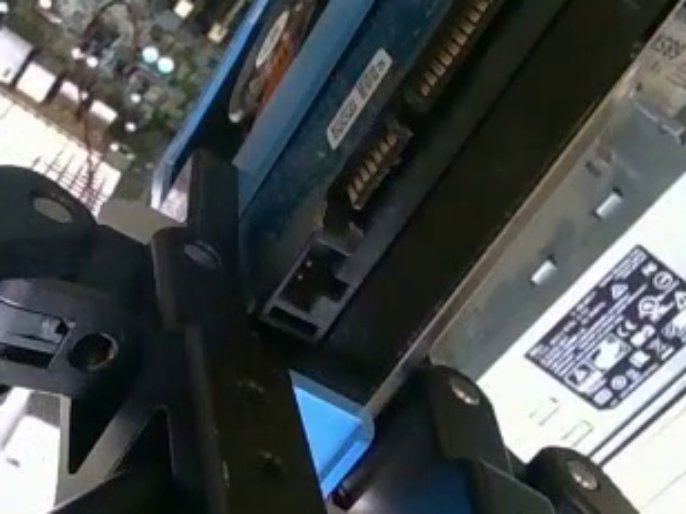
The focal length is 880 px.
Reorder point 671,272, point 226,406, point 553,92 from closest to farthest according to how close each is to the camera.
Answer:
point 226,406, point 553,92, point 671,272

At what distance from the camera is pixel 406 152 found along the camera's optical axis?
0.11 meters

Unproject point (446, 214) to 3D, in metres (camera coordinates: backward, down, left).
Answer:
(-0.110, -0.005, -0.012)

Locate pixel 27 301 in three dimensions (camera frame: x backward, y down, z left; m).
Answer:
(-0.098, 0.005, 0.036)

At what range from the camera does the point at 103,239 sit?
11.0cm

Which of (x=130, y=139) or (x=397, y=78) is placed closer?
(x=397, y=78)

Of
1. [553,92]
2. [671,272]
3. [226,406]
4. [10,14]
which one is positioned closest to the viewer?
[226,406]

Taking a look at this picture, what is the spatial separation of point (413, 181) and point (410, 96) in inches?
0.40

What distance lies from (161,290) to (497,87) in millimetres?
46

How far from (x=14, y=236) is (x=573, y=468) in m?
0.08

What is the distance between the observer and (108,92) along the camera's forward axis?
0.45 metres

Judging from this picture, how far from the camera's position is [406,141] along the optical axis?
0.357ft

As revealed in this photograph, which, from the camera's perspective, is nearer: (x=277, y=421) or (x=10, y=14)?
(x=277, y=421)

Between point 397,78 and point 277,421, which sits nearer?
point 277,421

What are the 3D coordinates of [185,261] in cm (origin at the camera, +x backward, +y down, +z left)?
(-10.9, 0.1, 2.0)

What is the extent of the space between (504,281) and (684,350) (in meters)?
0.08

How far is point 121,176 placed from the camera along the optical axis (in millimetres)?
435

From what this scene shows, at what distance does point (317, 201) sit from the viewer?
0.369 feet

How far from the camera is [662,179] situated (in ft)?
1.16

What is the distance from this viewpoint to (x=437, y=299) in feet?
0.37

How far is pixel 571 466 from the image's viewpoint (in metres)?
0.12

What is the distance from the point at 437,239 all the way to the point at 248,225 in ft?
0.10

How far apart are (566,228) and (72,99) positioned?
249 mm
